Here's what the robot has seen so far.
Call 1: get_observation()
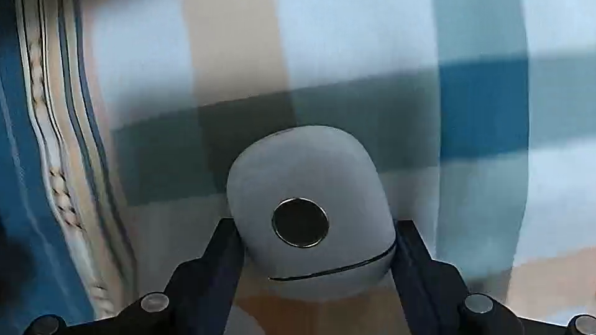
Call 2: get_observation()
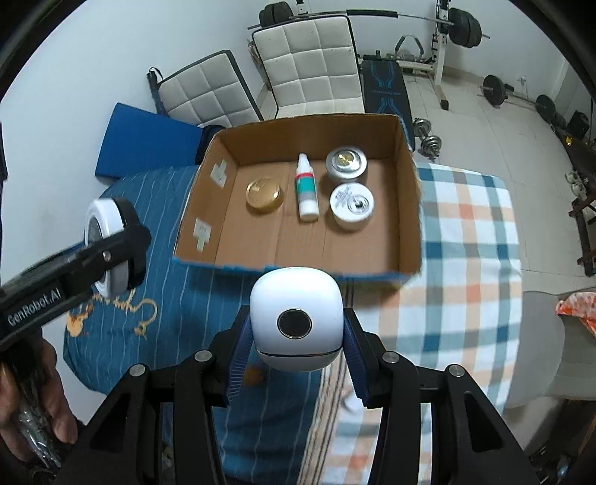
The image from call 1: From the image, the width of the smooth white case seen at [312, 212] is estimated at 4.4 centimetres.
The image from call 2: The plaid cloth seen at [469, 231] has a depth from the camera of 31.4 centimetres.
